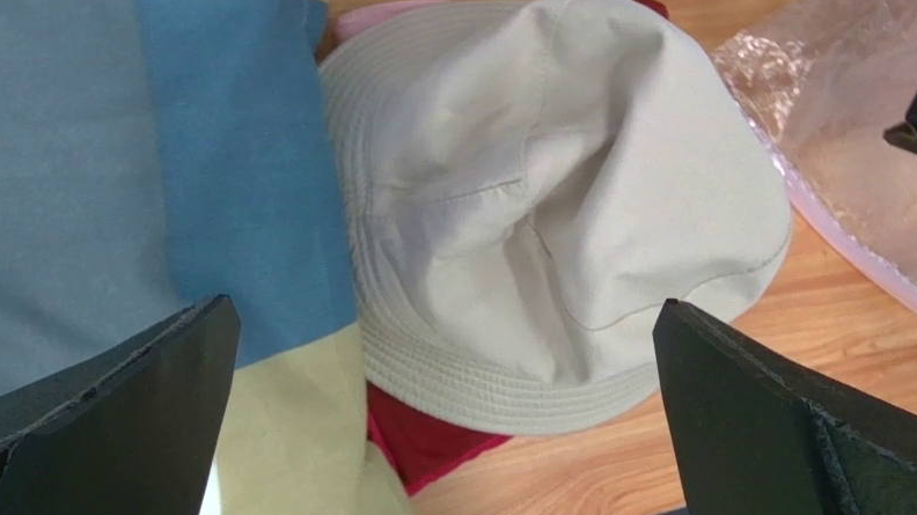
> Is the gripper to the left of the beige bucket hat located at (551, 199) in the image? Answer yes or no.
yes
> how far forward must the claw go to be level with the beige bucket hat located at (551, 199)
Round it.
around 0.14 meters
